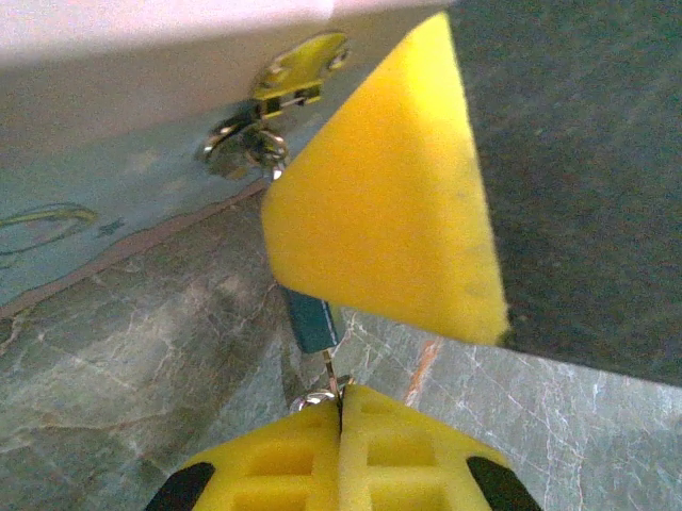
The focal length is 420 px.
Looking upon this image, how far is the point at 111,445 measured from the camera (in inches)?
3.43

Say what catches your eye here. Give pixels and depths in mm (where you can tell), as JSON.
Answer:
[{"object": "teal padlock", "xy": [311, 320], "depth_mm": 94}, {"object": "thin key", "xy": [331, 375]}, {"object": "small key ring", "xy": [310, 400]}]

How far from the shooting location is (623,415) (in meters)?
0.19

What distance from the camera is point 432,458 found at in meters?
0.06

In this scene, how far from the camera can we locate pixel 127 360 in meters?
0.10

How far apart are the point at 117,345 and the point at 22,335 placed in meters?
0.02

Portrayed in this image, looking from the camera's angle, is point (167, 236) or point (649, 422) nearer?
point (167, 236)

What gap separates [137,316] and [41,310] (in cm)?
1.9

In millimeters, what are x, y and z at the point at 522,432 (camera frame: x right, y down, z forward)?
(69, 65, 153)

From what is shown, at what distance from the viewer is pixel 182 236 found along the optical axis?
113mm

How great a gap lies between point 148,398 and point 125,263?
0.03 meters

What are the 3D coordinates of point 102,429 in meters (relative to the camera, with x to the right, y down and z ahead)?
(-0.049, 0.036, 0.087)

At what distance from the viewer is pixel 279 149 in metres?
0.07

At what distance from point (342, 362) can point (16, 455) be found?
78 millimetres

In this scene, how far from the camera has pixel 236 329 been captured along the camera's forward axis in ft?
0.36

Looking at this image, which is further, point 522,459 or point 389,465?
point 522,459

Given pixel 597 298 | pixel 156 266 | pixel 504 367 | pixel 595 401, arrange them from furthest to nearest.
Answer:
1. pixel 595 401
2. pixel 504 367
3. pixel 156 266
4. pixel 597 298

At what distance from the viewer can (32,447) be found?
0.08 m
